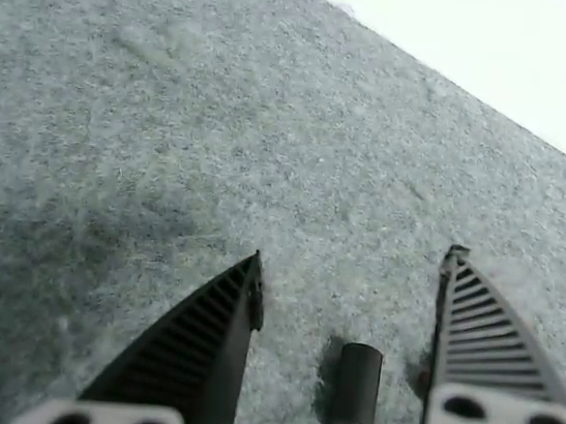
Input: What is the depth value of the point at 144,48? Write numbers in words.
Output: twenty-six centimetres
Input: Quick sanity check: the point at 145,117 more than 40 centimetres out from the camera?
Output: no
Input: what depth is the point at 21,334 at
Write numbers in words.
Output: sixteen centimetres
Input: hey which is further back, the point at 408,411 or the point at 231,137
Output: the point at 231,137
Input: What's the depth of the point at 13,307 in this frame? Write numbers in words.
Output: sixteen centimetres
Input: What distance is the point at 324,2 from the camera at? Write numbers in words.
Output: thirty-nine centimetres
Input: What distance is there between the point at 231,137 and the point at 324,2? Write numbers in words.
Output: twenty centimetres
